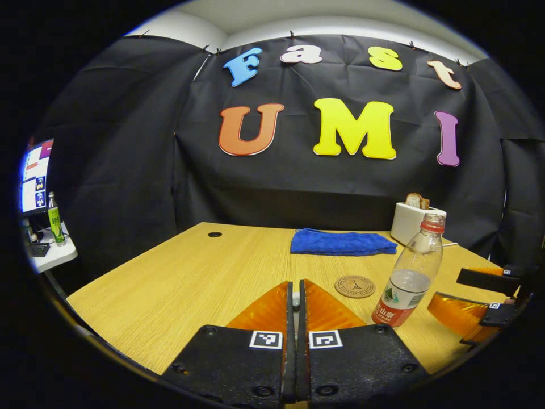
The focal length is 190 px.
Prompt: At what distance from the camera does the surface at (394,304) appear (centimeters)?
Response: Approx. 14.8 centimeters

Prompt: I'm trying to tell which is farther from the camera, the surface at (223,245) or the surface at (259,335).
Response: The surface at (223,245)

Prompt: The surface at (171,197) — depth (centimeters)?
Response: Approx. 83.7 centimeters

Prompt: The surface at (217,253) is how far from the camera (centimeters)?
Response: Approx. 48.4 centimeters

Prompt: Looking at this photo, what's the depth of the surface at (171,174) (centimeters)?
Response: Approx. 82.6 centimeters

